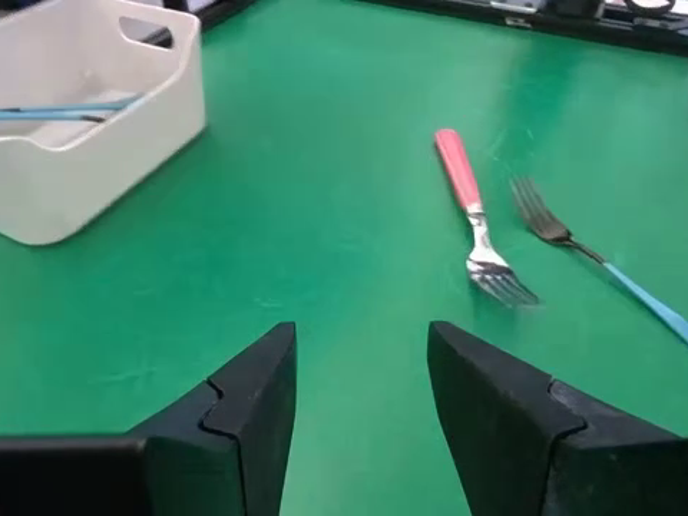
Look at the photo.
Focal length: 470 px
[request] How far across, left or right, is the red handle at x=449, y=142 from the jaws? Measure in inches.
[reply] right by 3.4 in
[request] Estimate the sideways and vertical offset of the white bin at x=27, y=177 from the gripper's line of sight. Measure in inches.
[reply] left by 6.9 in, then up by 0.5 in
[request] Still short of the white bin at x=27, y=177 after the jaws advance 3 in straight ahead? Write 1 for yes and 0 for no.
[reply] 1
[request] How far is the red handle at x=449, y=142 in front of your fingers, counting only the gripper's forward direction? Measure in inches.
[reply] ~10.6 in
